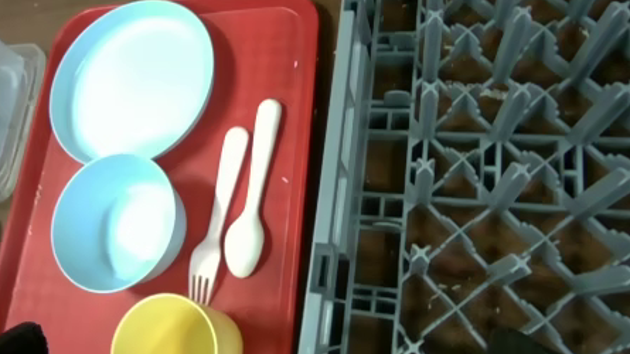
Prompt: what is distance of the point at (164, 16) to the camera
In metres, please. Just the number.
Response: 0.461

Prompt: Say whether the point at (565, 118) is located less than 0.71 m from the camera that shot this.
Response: Yes.

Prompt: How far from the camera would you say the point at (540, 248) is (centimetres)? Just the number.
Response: 32.8

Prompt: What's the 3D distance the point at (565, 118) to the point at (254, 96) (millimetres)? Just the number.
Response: 252

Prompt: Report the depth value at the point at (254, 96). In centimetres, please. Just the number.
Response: 42.2

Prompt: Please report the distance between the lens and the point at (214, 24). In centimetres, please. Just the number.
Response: 45.6

